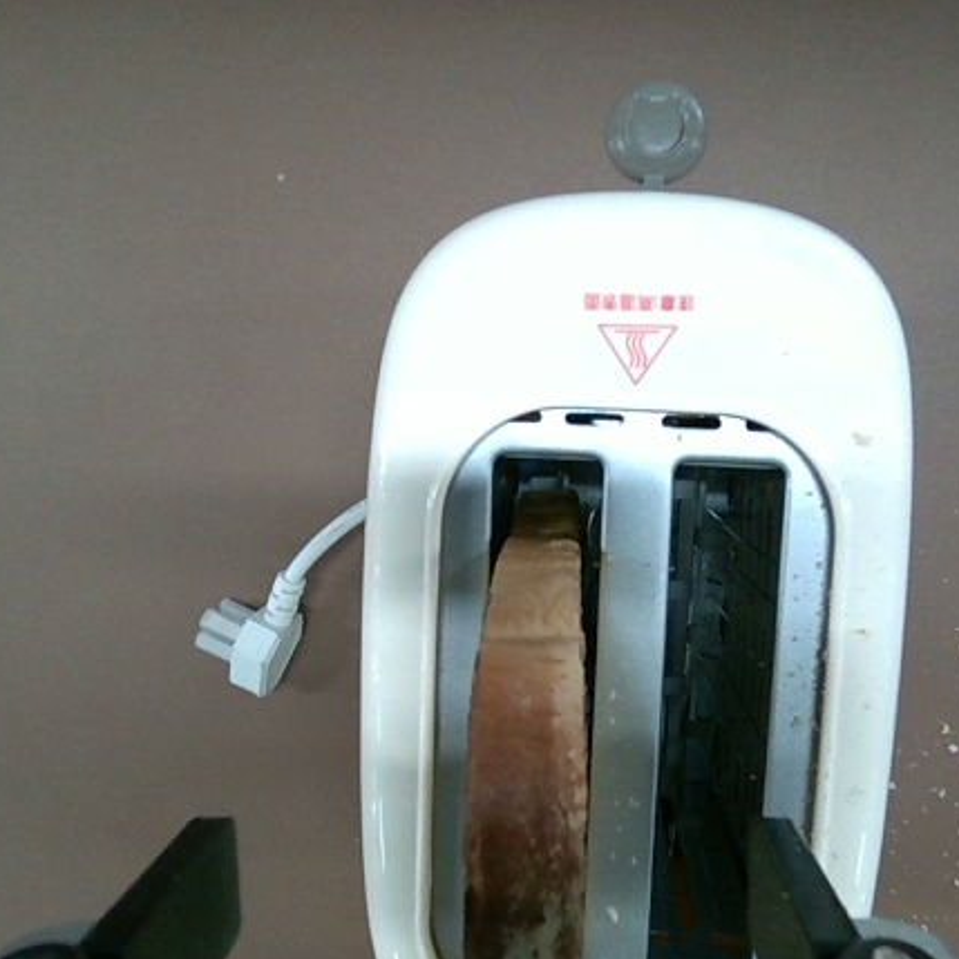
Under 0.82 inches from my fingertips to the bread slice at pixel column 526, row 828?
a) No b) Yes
a
